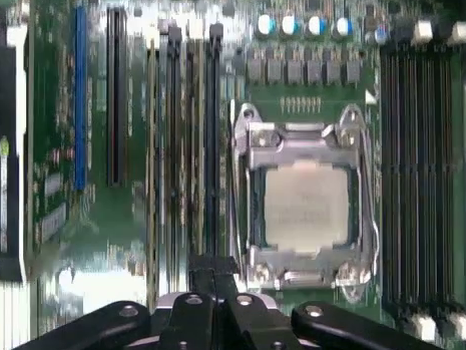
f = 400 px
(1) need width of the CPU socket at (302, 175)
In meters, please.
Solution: Around 0.073 m.
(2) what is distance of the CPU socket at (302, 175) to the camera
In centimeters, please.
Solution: Around 20.1 cm.
